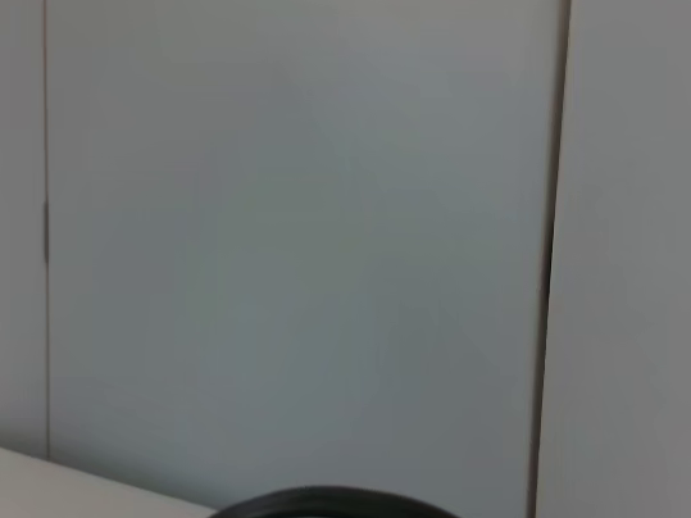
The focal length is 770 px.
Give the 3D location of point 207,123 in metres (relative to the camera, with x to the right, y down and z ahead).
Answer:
(-0.095, -0.092, 0.534)

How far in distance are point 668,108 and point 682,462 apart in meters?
0.185

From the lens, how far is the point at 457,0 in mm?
446

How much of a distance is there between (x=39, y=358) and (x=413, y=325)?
0.327 m

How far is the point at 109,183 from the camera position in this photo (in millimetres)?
578

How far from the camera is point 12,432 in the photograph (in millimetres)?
648

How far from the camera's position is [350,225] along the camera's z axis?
490mm

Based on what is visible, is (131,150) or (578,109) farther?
(131,150)

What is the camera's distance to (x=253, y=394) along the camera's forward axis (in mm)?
536

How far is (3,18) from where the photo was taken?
612mm

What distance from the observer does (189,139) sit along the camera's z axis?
0.542m

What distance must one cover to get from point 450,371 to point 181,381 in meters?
0.207

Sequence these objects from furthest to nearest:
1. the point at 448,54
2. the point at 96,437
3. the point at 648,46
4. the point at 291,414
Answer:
the point at 96,437, the point at 291,414, the point at 448,54, the point at 648,46

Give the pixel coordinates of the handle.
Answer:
[340,510]

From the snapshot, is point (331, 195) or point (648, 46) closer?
point (648, 46)

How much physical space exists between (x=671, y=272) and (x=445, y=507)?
7.72 inches

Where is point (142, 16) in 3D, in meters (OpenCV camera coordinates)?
(-0.141, -0.170, 0.550)

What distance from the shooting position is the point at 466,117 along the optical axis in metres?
0.449
